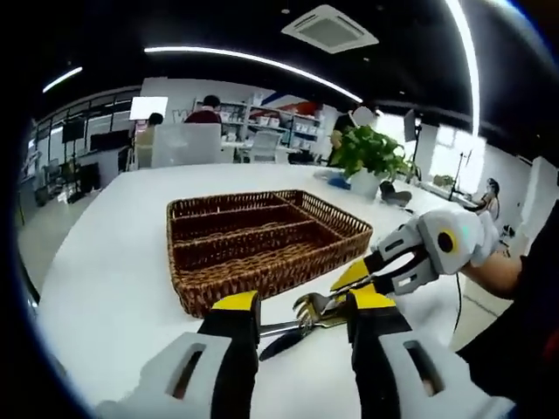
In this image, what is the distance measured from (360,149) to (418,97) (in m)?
3.992

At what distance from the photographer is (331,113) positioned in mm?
5021

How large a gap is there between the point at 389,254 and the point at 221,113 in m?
4.908

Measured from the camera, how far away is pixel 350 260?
12.72 inches

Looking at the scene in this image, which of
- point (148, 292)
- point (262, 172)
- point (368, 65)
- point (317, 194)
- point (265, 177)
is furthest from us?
point (368, 65)

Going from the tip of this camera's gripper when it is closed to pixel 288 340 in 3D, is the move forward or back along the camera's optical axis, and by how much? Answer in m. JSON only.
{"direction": "forward", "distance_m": 0.040}

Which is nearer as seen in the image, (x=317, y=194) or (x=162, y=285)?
(x=162, y=285)

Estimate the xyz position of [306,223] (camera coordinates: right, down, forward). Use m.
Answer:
(0.020, 0.018, 0.339)

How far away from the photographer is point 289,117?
426.4 centimetres

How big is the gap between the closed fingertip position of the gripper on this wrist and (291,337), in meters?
0.093

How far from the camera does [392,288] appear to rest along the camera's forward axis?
0.173 meters

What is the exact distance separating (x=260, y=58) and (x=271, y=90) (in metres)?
1.601

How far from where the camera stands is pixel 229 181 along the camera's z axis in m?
0.689

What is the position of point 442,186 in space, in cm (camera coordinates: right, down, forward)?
(309.9, -58.7, 295.4)

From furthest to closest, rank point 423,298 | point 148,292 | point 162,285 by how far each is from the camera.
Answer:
point 423,298 > point 162,285 > point 148,292

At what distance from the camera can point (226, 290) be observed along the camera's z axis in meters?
0.176

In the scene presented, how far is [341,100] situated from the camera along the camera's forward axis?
15.429 feet

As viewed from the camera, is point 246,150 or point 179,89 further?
point 179,89

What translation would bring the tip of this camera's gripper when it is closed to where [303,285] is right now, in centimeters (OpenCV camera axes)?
(1.5, 5.2, 12.8)

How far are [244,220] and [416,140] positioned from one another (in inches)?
80.25

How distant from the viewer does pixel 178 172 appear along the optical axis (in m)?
0.742

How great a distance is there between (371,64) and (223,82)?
3.439 metres

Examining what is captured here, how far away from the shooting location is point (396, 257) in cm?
19.0

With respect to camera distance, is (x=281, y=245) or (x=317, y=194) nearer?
(x=281, y=245)

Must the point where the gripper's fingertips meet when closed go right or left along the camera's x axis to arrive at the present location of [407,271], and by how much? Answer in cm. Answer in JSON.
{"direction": "right", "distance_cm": 13.1}

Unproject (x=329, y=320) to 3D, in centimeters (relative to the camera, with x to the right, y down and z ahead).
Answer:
(4.1, 12.7, 19.2)

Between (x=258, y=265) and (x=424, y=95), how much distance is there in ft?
14.723
